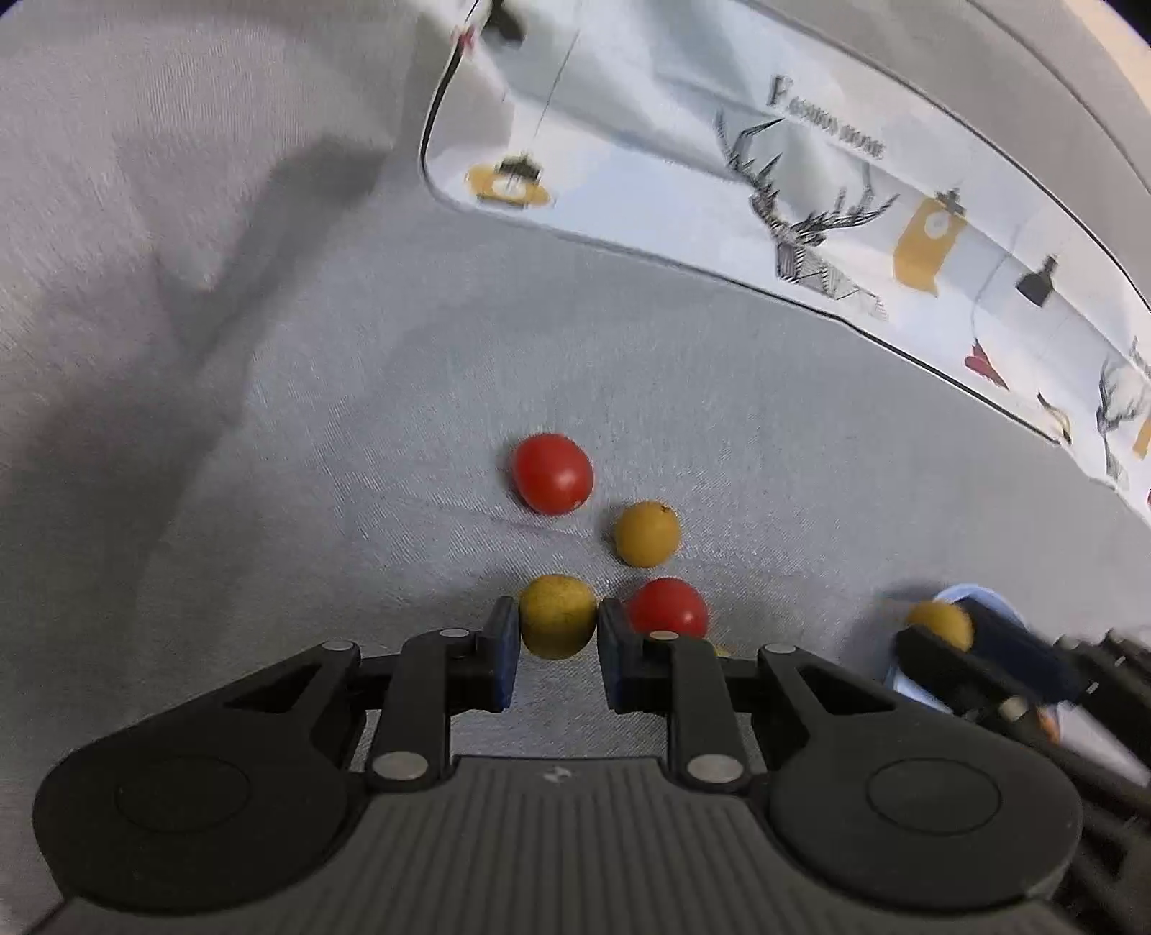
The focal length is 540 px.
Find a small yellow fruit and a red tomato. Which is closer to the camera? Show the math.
Small yellow fruit: pixel (557, 605), depth ≈ 14.3 cm
Red tomato: pixel (553, 475), depth ≈ 20.9 cm
Compare the depths: 14.3 < 20.9
Closer: small yellow fruit
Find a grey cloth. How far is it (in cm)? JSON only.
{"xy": [273, 375], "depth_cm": 20.0}
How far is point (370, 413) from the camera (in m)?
0.220
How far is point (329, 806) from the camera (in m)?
0.050
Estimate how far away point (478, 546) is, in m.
0.208
